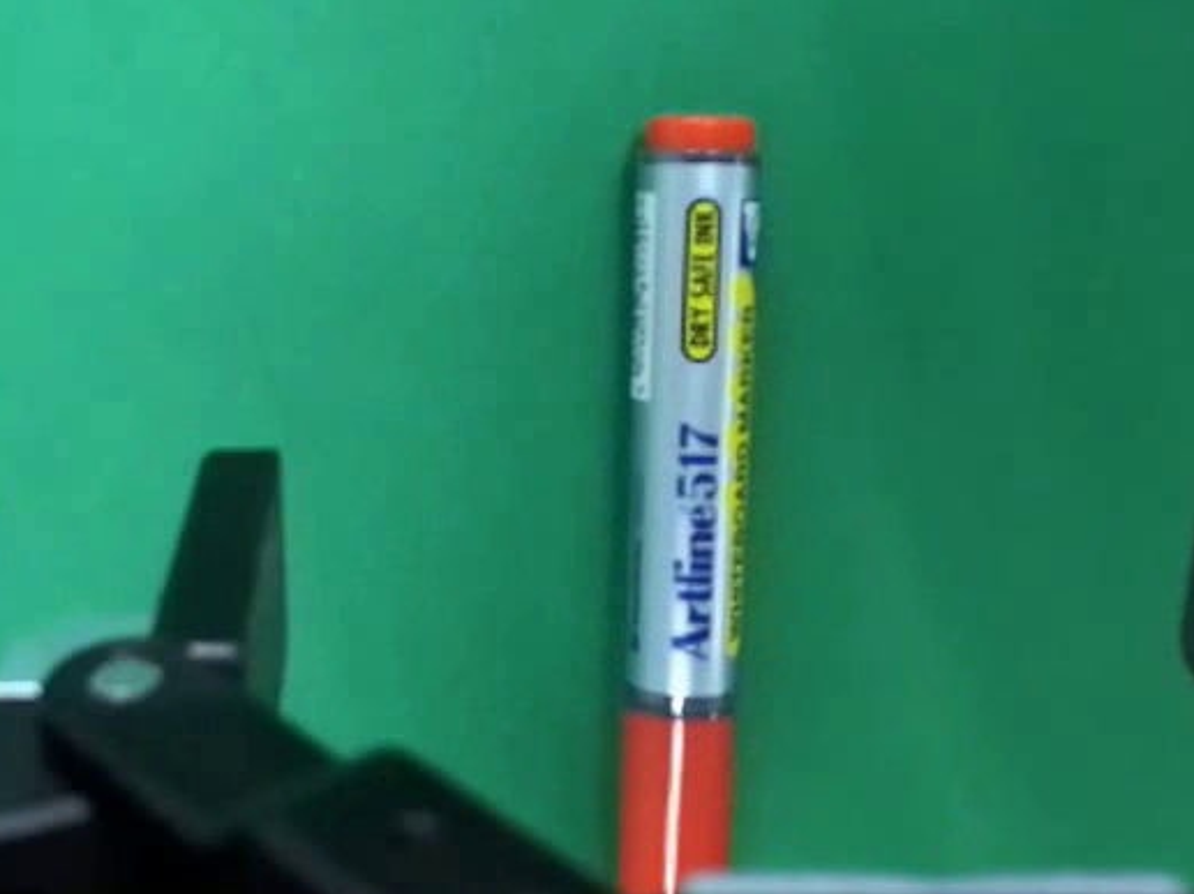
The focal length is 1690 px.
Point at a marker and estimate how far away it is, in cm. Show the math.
Position in the image: (693, 209)
Edge pixels: (628, 508), (741, 510)
Size in pixels = sqrt((741 - 628)**2 + (510 - 508)**2) = 113 px
Actual size ~ 1.7 cm
Distance = focal length * actual size / size in pixels = 1690 * 1.7 / 113 = 25.4 cm
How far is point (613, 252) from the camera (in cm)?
27.0
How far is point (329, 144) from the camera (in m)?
0.266
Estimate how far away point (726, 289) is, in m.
0.255
